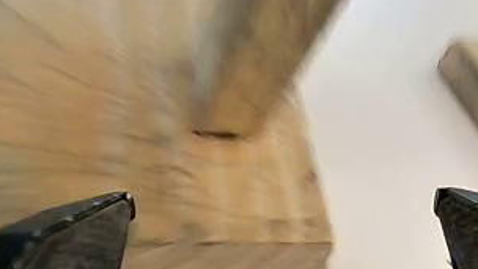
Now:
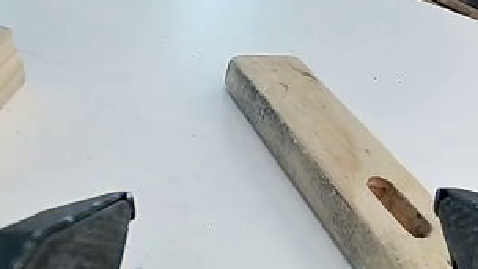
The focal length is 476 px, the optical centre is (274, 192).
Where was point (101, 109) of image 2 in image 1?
[317, 77]
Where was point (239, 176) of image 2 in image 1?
[461, 169]
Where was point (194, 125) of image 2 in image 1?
[408, 105]
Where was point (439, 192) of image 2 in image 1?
on the gripper
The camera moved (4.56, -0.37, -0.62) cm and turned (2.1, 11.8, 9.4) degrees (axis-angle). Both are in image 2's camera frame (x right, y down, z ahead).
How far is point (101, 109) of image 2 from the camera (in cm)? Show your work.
Match in image 1: (317, 77)
Lens distortion: small
Corrected for the turn = (317, 77) rotated by (-2.1, -11.8, -9.4) degrees = (201, 97)
Disparity in x = 201 - 101 = 100 px
Pixels from centre = 201 - 274 = -73 px
Depth = (focal length * move right - pixels from centre * move ahead) / disparity = (476 * 4.56 - (-73) * (-0.62)) / 100 = (2170.56 - 45.26) / 100 = 2125.3 / 100 = 21.3 cm
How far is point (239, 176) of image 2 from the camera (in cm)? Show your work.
Match in image 1: (461, 169)
Lens distortion: small
Corrected for the turn = (461, 169) rotated by (-2.1, -11.8, -9.4) degrees = (351, 166)
Disparity in x = 351 - 239 = 112 px
Pixels from centre = 351 - 274 = 77 px
Depth = (focal length * move right - pixels from centre * move ahead) / disparity = (476 * 4.56 - 77 * (-0.62)) / 112 = (2170.56 - (-47.74)) / 112 = 2218.3 / 112 = 19.8 cm
